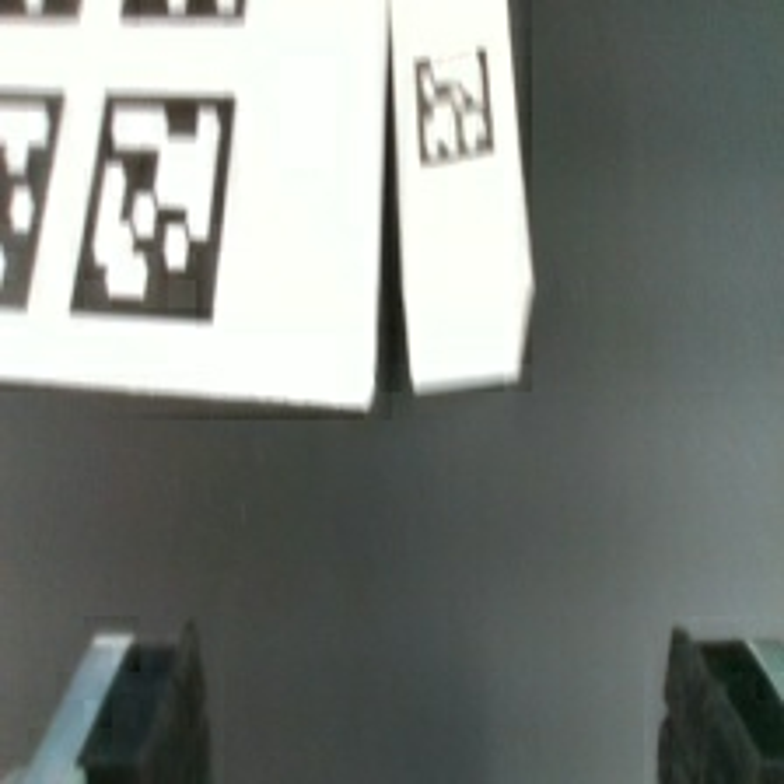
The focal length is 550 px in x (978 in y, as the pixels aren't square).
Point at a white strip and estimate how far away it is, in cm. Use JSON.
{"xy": [463, 218], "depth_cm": 13.6}
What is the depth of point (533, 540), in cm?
15.0
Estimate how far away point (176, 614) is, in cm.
15.3
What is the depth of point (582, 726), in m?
0.139
